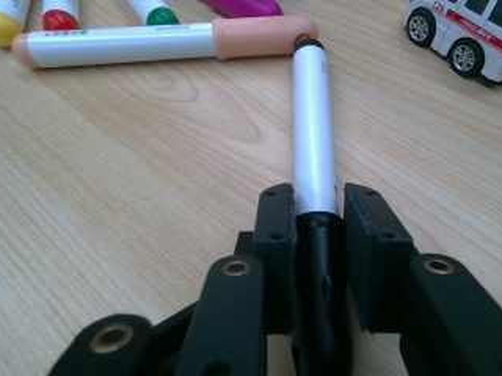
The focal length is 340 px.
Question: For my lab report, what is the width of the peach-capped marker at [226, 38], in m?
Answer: I'd say 0.014 m.

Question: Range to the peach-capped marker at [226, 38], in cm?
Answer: 14.8 cm from the camera.

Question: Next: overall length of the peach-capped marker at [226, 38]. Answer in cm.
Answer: 13.4 cm end to end.

